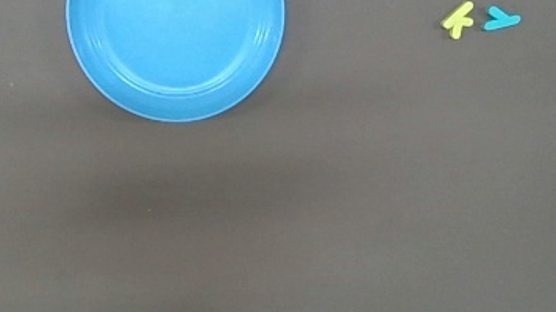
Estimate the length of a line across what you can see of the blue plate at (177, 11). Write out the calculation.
Physical span: about 19.9 cm
Edge pixels: (66, 13), (285, 13)
Span in pixels = 285 - 66 = 219 px
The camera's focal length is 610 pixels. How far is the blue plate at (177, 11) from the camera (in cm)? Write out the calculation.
Distance = focal length * physical span / span in pixels = 610 * 19.9 / 219 = 55.4 cm
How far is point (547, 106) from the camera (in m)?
0.602
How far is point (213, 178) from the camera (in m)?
0.612
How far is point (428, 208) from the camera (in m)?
0.625
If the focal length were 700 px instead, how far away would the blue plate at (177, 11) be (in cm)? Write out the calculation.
Distance = focal length * physical span / span in pixels = 700 * 19.9 / 219 = 63.6 cm
